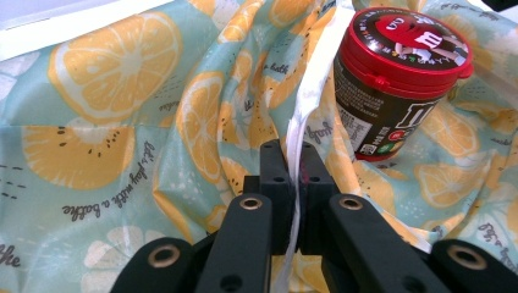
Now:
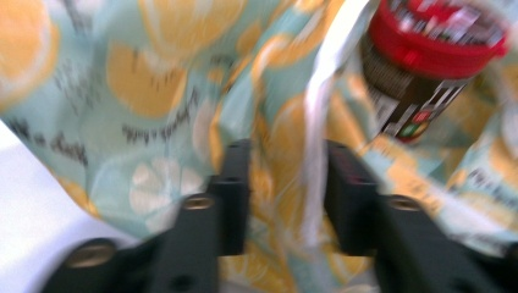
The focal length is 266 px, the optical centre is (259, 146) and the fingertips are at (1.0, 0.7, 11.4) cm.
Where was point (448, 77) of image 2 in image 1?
[420, 96]
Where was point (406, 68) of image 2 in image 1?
[377, 91]
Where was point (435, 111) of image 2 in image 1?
[409, 129]
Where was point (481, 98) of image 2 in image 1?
[455, 108]
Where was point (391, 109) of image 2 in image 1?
[365, 131]
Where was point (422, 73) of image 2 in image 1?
[393, 94]
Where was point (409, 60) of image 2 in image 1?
[380, 82]
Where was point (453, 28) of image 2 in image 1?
[421, 49]
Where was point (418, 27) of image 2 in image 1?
[386, 49]
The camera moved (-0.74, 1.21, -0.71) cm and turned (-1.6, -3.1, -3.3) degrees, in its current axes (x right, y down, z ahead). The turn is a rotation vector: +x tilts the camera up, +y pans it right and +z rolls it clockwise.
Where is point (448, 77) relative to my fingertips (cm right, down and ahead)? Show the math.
Same point in image 1: (420, 96)
Lens distortion: small
With the camera's turn undone = (420, 96) rotated by (1.6, 3.1, 3.3) degrees = (444, 97)
Disparity in y = 97 - 77 = 20 px
Pixels from centre = 97 - 146 = -49 px
Depth = (focal length × move down - pixels from centre × move ahead) / disparity = (266 × 1.21 - (-49) × (-0.71)) / 20 = (321.86 - 34.79) / 20 = 287.07 / 20 = 14.4 cm
Right of the camera ≈ 10.4 cm
Down from the camera ≈ -3.8 cm
From the fingertips = (right, down, depth) - fingertips = (10.4, -3.8, 14.4) - (1.0, 0.7, 11.4) = (9.4, -4.5, 3.0) cm
Would the fingertips close on that exact spot? no
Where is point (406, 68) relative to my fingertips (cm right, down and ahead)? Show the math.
Same point in image 1: (377, 91)
Lens distortion: small
With the camera's turn undone = (377, 91) rotated by (1.6, 3.1, 3.3) degrees = (399, 89)
Disparity in y = 89 - 68 = 21 px
Pixels from centre = 89 - 146 = -57 px
Depth = (focal length × move down - pixels from centre × move ahead) / disparity = (266 × 1.21 - (-57) × (-0.71)) / 21 = (321.86 - 40.47) / 21 = 281.39 / 21 = 13.4 cm
Right of the camera = (x - centre x) × depth / focal length = (406 - 259) × 13.4 / 266 = 7.4 cm
Down from the camera = (y - centre y) × depth / focal length = (68 - 146) × 13.4 / 266 = -3.9 cm
From the fingertips = (right, down, depth) - fingertips = (7.4, -3.9, 13.4) - (1.0, 0.7, 11.4) = (6.4, -4.6, 2.0) cm
Would the fingertips close on that exact spot? no
